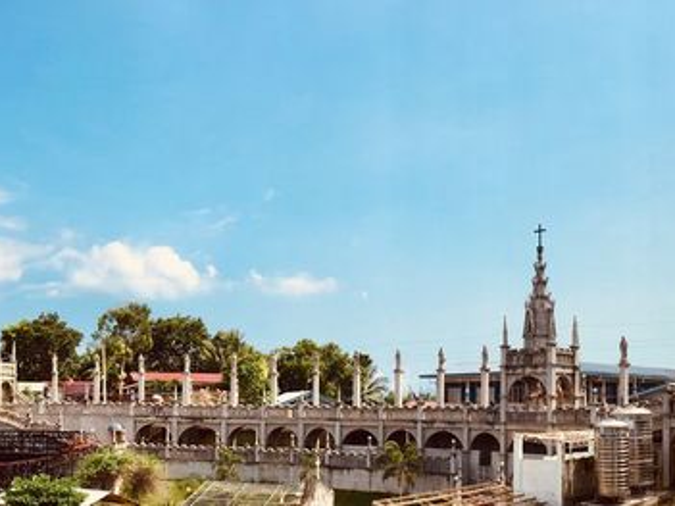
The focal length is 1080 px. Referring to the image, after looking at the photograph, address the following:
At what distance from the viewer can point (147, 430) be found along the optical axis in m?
70.3

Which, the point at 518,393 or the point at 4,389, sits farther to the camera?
the point at 4,389

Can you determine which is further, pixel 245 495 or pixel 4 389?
pixel 4 389

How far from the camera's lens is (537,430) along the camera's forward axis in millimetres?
50516

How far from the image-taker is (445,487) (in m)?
51.1

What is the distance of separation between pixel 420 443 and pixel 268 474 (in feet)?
27.0

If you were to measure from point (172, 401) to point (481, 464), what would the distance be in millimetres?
27080

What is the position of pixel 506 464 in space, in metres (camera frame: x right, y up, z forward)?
(8.02, -10.02, 50.42)

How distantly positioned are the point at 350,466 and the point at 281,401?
2364 cm

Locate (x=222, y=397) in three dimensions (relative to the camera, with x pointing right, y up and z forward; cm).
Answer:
(-774, -980, 7429)

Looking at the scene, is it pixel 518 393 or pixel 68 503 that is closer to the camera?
pixel 68 503

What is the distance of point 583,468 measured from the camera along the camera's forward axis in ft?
113

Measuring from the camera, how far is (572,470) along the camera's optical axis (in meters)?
33.8

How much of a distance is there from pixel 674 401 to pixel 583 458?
6.96 m

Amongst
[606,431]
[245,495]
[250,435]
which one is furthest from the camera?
[250,435]

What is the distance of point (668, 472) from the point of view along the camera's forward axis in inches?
1535

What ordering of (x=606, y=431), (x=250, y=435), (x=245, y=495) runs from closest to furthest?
(x=606, y=431) → (x=245, y=495) → (x=250, y=435)

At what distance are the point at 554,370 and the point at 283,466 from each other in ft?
49.4

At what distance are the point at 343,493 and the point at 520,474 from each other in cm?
2132

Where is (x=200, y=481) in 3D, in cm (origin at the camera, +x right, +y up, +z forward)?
(-714, -1210, 5793)

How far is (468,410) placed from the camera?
54.2m

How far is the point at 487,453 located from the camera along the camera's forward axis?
53451 mm

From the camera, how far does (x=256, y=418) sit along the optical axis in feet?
210
